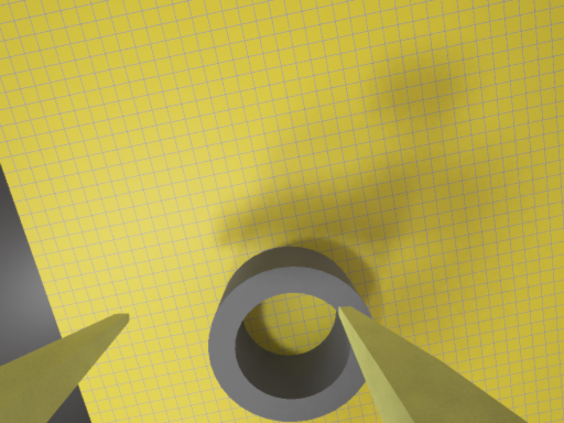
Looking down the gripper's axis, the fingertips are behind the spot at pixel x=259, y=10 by 8.6 cm.
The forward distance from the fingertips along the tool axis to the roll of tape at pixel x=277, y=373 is 7.2 cm.
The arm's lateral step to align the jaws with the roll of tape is 2.1 cm to the right.
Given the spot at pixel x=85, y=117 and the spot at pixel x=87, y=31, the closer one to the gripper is the spot at pixel x=85, y=117.
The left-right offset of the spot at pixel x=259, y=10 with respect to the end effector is 1.0 cm to the right.
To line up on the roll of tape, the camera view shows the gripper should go down.
